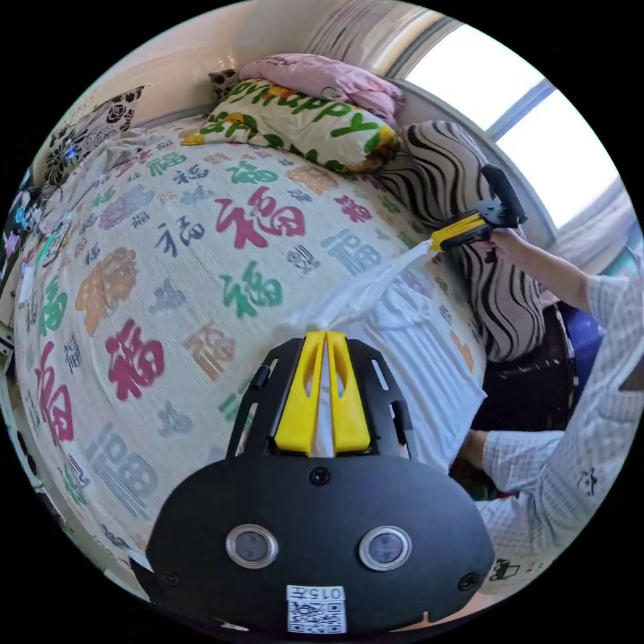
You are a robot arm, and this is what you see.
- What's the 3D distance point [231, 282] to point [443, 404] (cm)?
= 59.9
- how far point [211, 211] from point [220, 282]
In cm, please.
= 21.9
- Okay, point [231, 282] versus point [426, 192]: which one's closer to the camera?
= point [231, 282]
